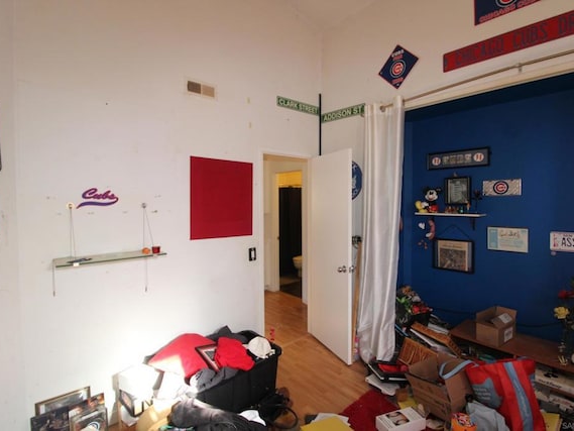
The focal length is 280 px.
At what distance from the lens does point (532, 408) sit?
1679 mm

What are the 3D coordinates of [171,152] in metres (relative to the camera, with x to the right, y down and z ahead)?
(-0.90, -0.49, 2.27)

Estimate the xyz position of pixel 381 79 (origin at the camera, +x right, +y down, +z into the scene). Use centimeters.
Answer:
(93, -133, 274)

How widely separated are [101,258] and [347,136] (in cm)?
249

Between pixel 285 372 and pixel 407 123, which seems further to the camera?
pixel 407 123

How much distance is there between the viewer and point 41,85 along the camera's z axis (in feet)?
5.82

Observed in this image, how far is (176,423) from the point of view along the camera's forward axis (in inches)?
64.7

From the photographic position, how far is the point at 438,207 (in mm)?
2944

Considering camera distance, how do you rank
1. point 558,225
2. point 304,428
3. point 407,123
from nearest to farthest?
point 304,428
point 558,225
point 407,123

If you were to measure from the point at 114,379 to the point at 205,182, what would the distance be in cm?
156

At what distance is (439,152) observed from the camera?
2.93 m

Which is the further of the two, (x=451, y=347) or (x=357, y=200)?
(x=357, y=200)

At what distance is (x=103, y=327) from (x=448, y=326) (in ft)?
9.59

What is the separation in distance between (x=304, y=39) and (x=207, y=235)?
2397mm

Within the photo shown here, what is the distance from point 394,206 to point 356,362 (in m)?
1.56

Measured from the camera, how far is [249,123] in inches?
107

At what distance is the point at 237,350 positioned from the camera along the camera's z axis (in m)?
2.18

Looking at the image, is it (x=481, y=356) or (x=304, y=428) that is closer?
(x=304, y=428)

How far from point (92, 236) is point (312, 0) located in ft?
9.58

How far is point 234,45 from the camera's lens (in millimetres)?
2601

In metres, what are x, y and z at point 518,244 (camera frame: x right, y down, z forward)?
(2.07, 0.26, 2.45)

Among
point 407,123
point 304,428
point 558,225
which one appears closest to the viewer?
point 304,428

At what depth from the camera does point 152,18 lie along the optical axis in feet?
7.07
